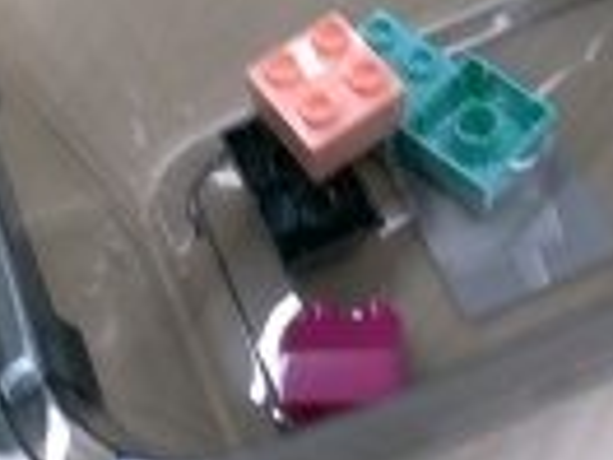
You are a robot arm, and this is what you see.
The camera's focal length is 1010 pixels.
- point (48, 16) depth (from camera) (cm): 26.4
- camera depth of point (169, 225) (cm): 32.3
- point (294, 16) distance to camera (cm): 34.5
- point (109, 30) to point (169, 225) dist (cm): 6.7
